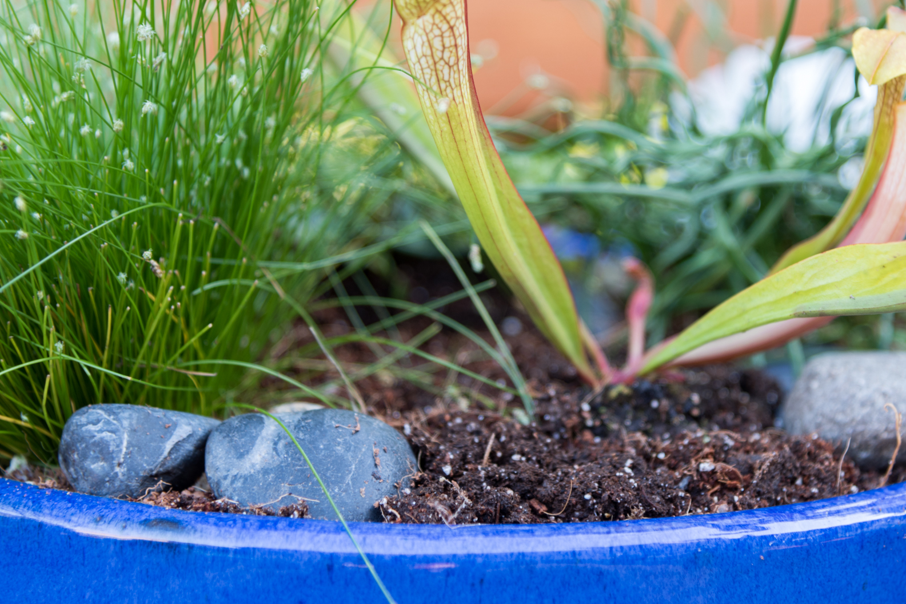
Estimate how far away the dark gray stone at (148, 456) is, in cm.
33.1
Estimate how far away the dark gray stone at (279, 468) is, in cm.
33.4
